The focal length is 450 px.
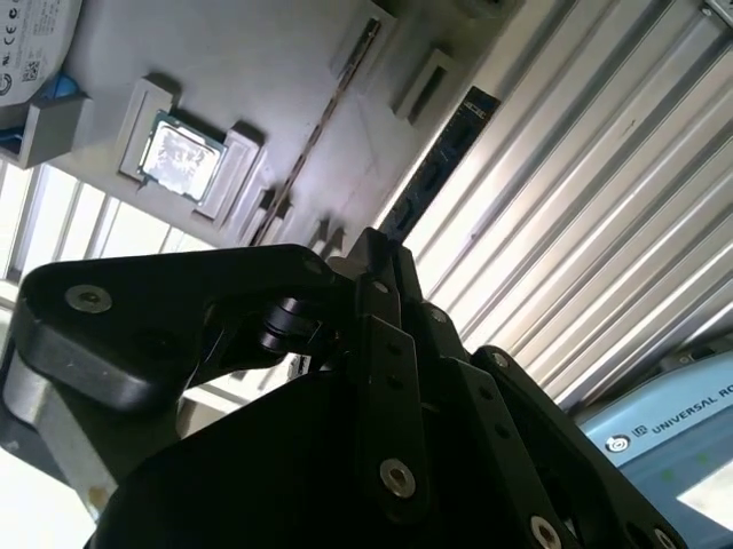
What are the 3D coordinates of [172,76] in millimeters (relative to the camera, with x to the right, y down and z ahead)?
(-96, -99, 224)

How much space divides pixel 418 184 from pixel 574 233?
171 mm

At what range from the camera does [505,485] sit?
0.219 ft

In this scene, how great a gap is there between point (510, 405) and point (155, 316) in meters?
0.077

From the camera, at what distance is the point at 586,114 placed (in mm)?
242

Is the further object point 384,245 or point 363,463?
point 384,245

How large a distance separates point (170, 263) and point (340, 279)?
4.4cm

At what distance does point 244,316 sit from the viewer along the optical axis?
97 mm

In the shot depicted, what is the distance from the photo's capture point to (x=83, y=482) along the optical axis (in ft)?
0.209

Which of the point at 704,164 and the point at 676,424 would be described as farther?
the point at 676,424

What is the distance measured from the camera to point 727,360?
0.289 meters

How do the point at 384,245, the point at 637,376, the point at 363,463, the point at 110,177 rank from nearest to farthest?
1. the point at 363,463
2. the point at 384,245
3. the point at 110,177
4. the point at 637,376

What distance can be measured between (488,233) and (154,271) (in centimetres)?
22.5

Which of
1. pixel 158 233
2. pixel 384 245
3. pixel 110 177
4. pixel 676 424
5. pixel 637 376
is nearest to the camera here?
pixel 384 245

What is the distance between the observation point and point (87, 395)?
66 mm

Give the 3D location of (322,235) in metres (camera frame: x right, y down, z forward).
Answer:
(-0.025, -0.023, 0.265)

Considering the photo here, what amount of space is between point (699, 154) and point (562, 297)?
0.111m

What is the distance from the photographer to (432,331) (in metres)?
0.114

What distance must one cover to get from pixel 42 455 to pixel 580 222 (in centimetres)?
27.7

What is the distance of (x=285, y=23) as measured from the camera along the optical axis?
21.4 centimetres

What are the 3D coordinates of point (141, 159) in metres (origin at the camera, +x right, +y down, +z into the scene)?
(-0.117, -0.060, 0.235)

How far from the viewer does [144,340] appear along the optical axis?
0.071 metres
